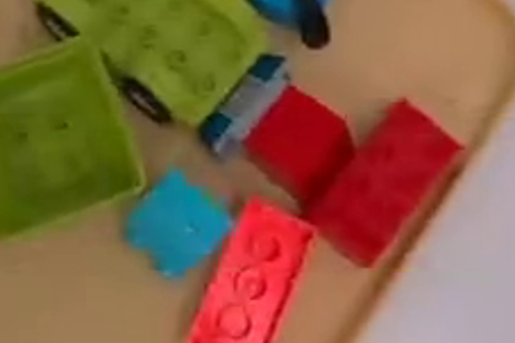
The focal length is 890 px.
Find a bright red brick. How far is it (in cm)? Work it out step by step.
Position in the image: (252, 287)
Endpoints: (214, 271), (292, 303)
Apparent size = √((292 − 214)² + (303 − 271)²) = 84 px
Actual size ≈ 3.3 cm
Distance from the camera = focal length × actual size / apparent size = 890 × 3.3 / 84 = 35.0 cm
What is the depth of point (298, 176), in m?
0.347
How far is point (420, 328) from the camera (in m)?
0.363
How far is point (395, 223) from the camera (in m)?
0.352
